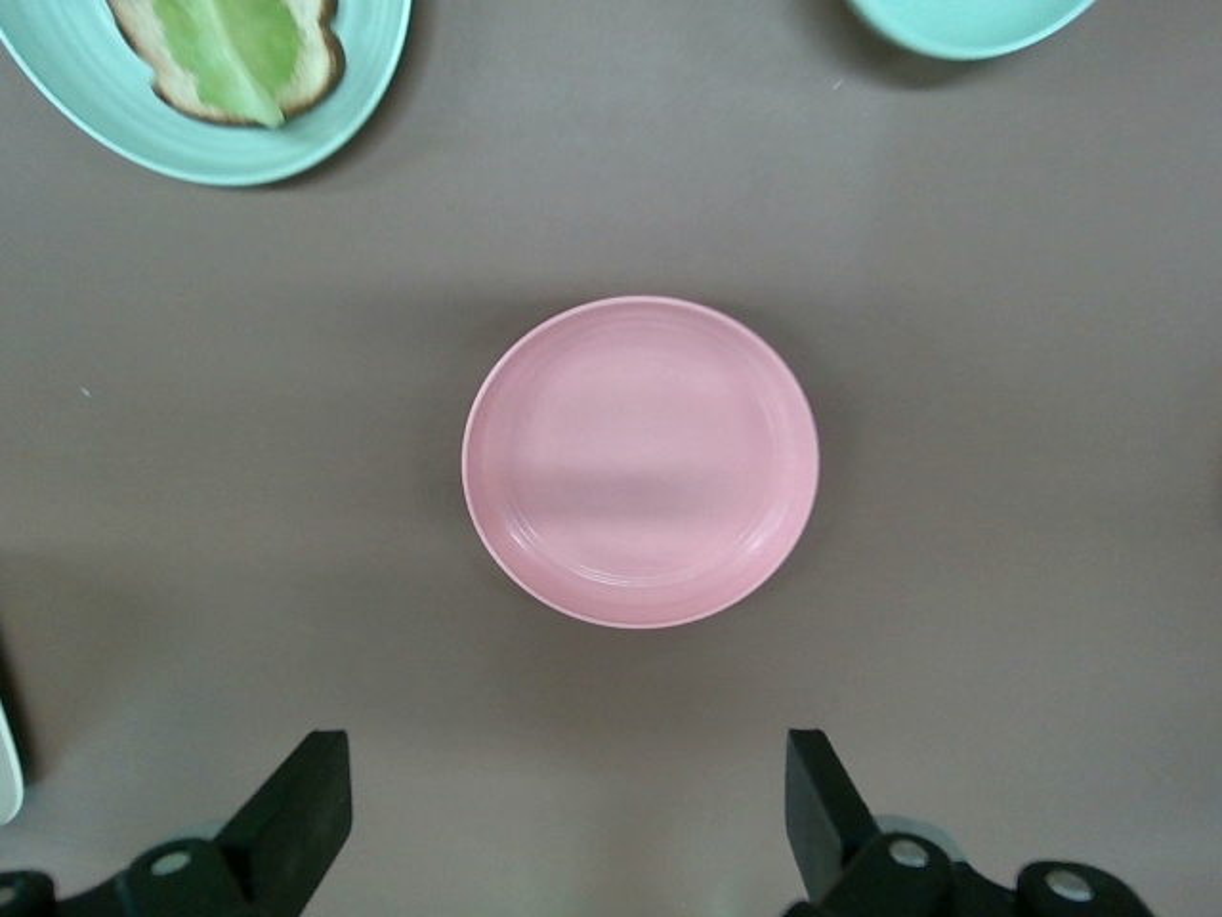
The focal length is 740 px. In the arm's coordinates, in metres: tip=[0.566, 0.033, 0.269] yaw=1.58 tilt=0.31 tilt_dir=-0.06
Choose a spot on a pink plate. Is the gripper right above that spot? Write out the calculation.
Pink plate: pixel (642, 447)
Going straight down, the gripper lands at: (607, 389)
Offset right in the image ≈ 0.020 m
Offset up in the image ≈ -0.035 m
Image right, in the arm's axes = (cos(yaw), sin(yaw)) = (cos(1.58), sin(1.58)) = (-0.009, 1.000)
Image up, in the arm's axes = (-sin(yaw), cos(yaw)) = (-1.000, -0.009)
Move = offset right * image right + offset up * image up = 0.020 * (-0.009, 1.000) + (-0.035) * (-1.000, -0.009) = (0.035, 0.020) m
Target = tip + move = (0.566, 0.033) + (0.035, 0.020) = (0.601, 0.053) m
Length of the move = sqrt(0.035^2 + 0.020^2) = 0.040 m
Lined up (within 0.02 m)? 0.040 >= 0.02, so no
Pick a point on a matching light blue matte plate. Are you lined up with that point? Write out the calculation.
Matching light blue matte plate: pixel (957, 29)
Going straight down, the gripper lands at: (607, 389)
Offset right in the image ≈ 0.167 m
Offset up in the image ≈ 0.173 m
Image right, in the arm's axes = (cos(yaw), sin(yaw)) = (cos(1.58), sin(1.58)) = (-0.009, 1.000)
Image up, in the arm's axes = (-sin(yaw), cos(yaw)) = (-1.000, -0.009)
Move = offset right * image right + offset up * image up = 0.167 * (-0.009, 1.000) + 0.173 * (-1.000, -0.009) = (-0.175, 0.165) m
Target = tip + move = (0.566, 0.033) + (-0.175, 0.165) = (0.391, 0.198) m
Length of the move = sqrt((-0.175)^2 + 0.165^2) = 0.241 m
Lined up (within 0.02 m)? 0.241 >= 0.02, so no
